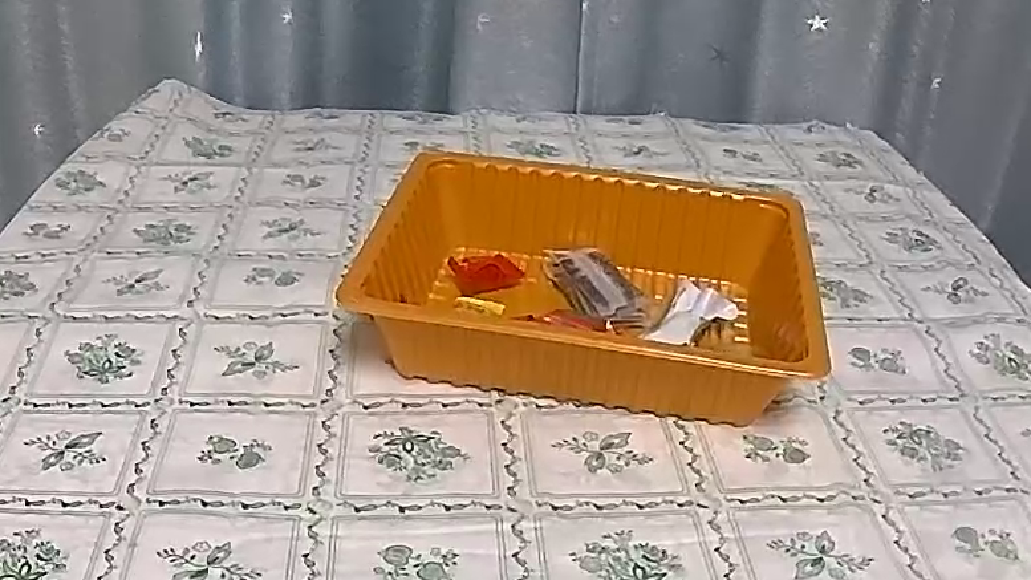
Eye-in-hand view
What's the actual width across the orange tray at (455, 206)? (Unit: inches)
10.8 inches
